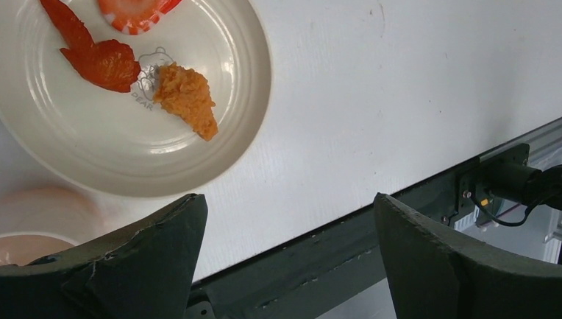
Length of the straight line joining the surface at x=524, y=84 and the surface at x=34, y=94? Answer in a sentence.
The distance from the surface at x=524, y=84 to the surface at x=34, y=94 is 64.7cm.
How far off is the surface at x=34, y=94 from whoever took this picture? Answer in a sentence.
The surface at x=34, y=94 sits 22.6cm from the camera.
Report the depth value at the surface at x=524, y=84. Answer in a sentence.
The distance from the camera to the surface at x=524, y=84 is 51.1cm.
How much distance separates the camera from the surface at x=437, y=191? Answer in a sentence.
Relative to the camera, the surface at x=437, y=191 sits at a depth of 47.5cm.
i need the depth for the surface at x=22, y=180
Answer in a sentence.
In this image, the depth of the surface at x=22, y=180 is roughly 24.3cm.
